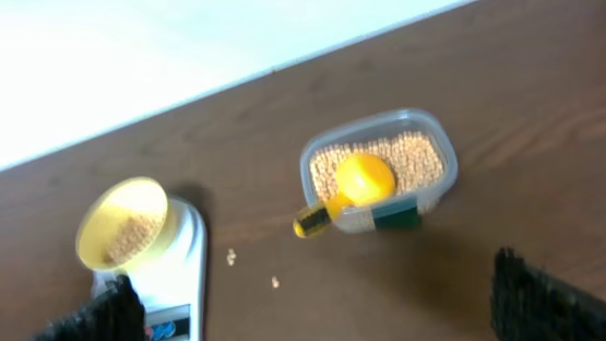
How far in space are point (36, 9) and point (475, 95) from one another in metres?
0.665

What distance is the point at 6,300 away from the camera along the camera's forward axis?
515 mm

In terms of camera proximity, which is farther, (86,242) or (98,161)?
(98,161)

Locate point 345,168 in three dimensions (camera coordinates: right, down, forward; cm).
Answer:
(4.4, -0.2, 36.7)

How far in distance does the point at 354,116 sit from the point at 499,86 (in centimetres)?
20.2

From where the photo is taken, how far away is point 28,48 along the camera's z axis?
1.907 feet

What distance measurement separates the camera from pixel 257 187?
1.653ft

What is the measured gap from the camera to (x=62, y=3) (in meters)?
0.540

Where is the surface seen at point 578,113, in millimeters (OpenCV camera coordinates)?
(331, -69, 422)

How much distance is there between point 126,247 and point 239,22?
398 millimetres

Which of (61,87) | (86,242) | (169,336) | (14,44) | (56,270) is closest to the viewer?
(169,336)

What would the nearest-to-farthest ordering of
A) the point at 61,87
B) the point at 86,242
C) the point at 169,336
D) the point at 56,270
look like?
the point at 169,336 → the point at 86,242 → the point at 56,270 → the point at 61,87

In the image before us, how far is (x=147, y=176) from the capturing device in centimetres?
59.5

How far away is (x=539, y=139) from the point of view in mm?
416

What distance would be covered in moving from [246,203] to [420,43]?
0.392 metres

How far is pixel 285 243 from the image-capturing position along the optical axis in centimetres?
43.3

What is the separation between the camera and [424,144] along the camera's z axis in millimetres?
399

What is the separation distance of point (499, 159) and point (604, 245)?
13.2cm

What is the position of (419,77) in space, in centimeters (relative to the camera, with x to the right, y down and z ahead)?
(18.0, -14.3, 54.4)

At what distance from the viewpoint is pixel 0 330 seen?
1.581 ft

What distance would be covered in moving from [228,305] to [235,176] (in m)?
0.194

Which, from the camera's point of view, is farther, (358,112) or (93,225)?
(358,112)

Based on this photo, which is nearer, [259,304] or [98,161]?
[259,304]
